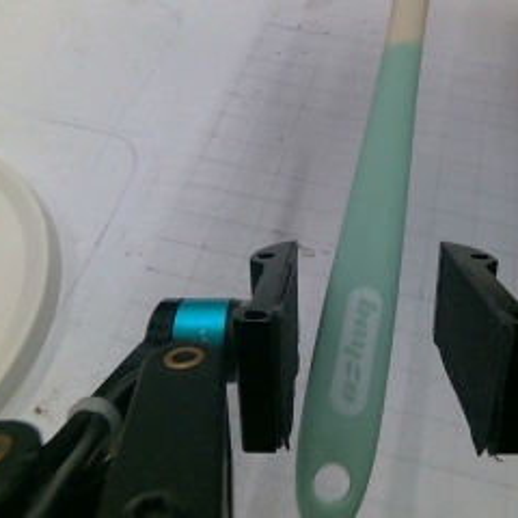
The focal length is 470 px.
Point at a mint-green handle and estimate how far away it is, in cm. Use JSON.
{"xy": [348, 378], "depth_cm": 9.6}
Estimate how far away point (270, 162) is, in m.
0.284
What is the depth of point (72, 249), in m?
0.249
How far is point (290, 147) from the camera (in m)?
0.291
